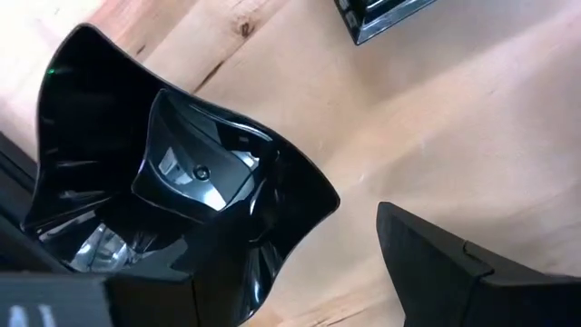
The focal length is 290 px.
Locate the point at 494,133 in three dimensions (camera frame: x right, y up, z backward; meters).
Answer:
(0.072, 0.012, -0.104)

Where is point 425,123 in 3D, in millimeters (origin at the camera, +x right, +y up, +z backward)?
(48, 15, -106)

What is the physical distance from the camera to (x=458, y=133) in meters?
0.11

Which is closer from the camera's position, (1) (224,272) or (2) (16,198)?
(1) (224,272)

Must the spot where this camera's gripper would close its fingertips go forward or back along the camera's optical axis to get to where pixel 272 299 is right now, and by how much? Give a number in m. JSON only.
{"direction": "forward", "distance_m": 0.044}

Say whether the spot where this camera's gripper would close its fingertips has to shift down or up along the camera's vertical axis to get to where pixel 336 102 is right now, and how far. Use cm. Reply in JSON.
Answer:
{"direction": "up", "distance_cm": 4.2}

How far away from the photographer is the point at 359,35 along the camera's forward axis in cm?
8.8

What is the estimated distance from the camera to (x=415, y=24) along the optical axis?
94mm

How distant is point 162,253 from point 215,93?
67mm

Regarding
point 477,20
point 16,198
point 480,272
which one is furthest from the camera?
point 16,198

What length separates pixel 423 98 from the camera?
103 mm

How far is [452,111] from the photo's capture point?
10.3 centimetres

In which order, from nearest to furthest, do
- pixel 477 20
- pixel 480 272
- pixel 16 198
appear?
pixel 480 272, pixel 477 20, pixel 16 198

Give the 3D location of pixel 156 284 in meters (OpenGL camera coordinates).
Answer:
(-0.020, -0.018, -0.044)

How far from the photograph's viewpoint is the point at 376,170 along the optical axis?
116 millimetres

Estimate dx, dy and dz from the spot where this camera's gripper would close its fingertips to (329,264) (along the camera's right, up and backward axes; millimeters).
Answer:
(7, -28, -29)

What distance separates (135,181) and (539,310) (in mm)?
134

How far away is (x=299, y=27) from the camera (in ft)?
0.32

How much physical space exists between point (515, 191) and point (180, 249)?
0.12 meters

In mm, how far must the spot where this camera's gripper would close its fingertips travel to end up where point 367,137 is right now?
35

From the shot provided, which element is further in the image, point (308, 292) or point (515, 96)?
point (308, 292)

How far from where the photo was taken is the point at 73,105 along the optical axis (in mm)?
88

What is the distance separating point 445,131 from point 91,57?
4.58 inches

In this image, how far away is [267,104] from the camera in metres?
0.11

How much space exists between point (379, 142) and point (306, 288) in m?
0.08

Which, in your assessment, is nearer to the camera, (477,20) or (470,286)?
(470,286)

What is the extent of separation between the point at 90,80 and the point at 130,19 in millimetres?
33
